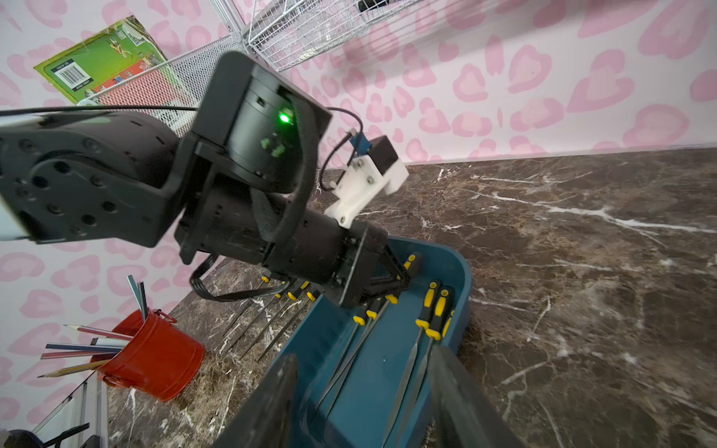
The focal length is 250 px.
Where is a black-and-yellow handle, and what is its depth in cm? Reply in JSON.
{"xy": [434, 286], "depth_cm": 31.7}
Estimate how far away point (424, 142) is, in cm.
58.4
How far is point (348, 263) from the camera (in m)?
0.201
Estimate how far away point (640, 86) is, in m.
0.335
